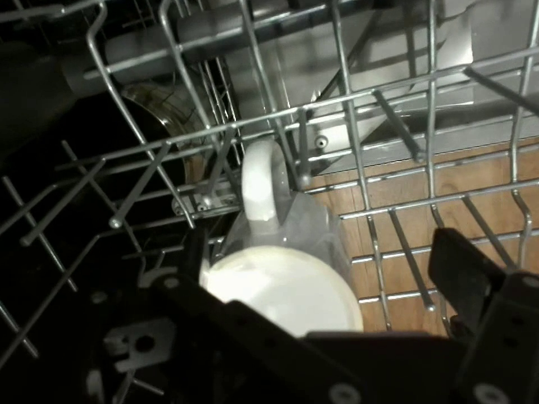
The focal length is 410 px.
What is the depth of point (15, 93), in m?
0.20
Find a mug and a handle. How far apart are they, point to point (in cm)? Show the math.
Mug: at (281, 267), depth ~ 17.9 cm
Handle: at (266, 188), depth ~ 19.1 cm
Offset across the image ~ 3.5 cm
Depth offset = 19.1 - 17.9 = 1.2 cm
Total distance = sqrt(offset across the image**2 + depth offset**2) = sqrt(3.5**2 + 1.2**2) = 3.7 cm
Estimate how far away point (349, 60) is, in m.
0.25
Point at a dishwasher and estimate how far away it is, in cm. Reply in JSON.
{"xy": [78, 111], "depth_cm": 25.3}
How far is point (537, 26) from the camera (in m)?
0.19
